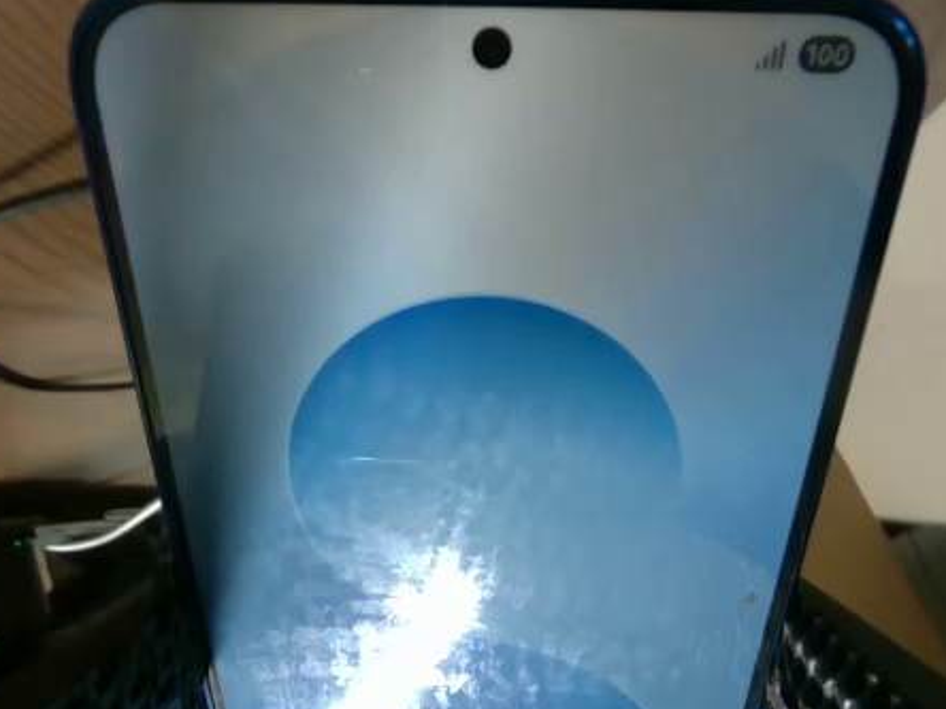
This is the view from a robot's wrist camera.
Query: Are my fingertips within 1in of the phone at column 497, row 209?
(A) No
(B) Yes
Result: (A) No
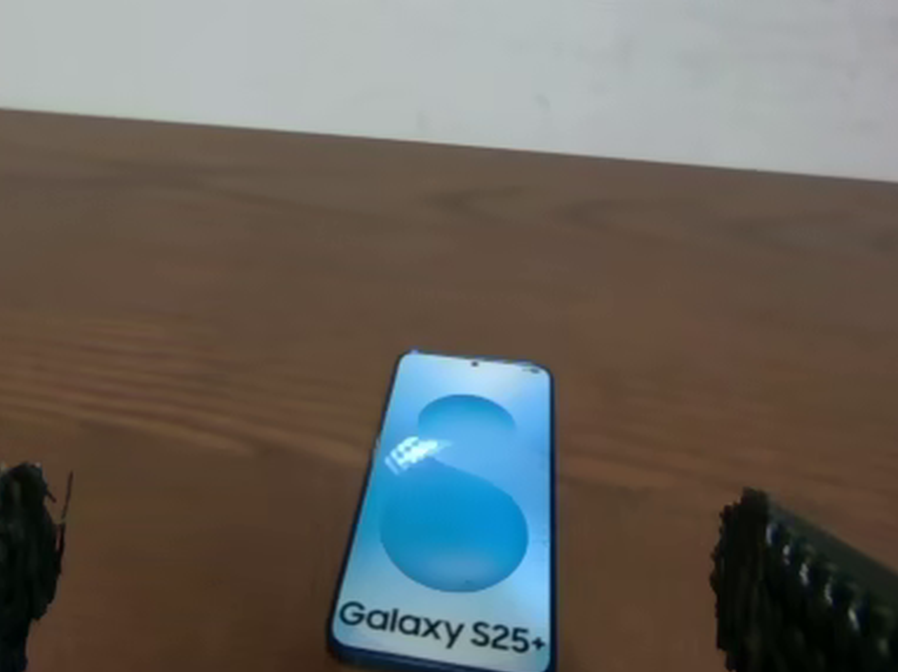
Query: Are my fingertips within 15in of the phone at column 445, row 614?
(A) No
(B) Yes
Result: (B) Yes
